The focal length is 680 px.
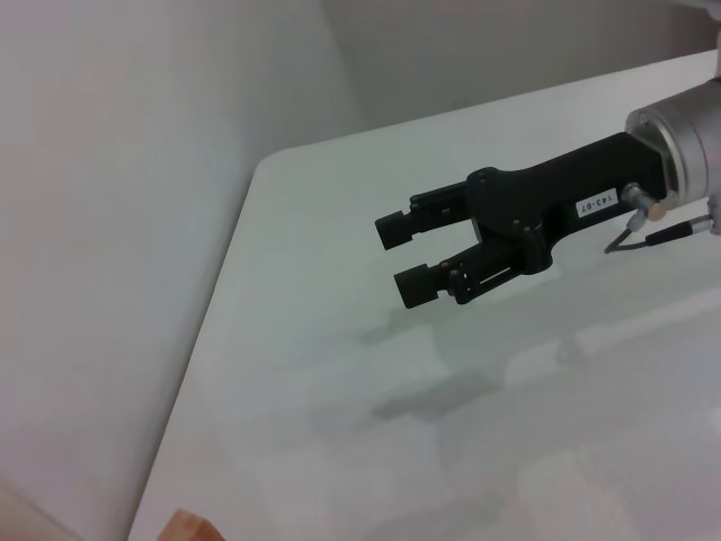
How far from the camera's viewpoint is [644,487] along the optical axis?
1.177 ft

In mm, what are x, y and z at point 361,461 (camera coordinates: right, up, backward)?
(5, -113, -413)

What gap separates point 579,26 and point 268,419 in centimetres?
68.2

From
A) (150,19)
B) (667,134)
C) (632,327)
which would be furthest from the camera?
(150,19)

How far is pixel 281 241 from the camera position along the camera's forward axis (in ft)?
1.95

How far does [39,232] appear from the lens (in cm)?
40.8

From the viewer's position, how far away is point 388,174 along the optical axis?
2.061ft

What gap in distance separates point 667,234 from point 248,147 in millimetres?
431

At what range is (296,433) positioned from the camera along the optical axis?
1.442 ft

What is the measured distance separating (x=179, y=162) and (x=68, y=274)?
6.85 inches

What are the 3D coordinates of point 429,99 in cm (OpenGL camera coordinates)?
(10.7, 24.1, -95.4)

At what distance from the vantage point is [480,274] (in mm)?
361

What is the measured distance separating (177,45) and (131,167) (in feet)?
0.46

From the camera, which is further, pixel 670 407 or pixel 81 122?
pixel 81 122

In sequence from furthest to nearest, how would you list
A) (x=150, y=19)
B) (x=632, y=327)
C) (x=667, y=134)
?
(x=150, y=19)
(x=632, y=327)
(x=667, y=134)

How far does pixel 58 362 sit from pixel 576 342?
31.9 centimetres

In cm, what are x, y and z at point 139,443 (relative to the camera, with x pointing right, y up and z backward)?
(-14.7, -11.7, -47.6)

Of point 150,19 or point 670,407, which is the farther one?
point 150,19

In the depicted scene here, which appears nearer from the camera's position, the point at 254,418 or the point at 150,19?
the point at 254,418

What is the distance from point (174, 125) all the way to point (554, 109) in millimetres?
341

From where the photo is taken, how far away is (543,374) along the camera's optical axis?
1.395 ft

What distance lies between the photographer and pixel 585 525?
1.155 feet

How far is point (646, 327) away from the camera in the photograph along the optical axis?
0.43 meters
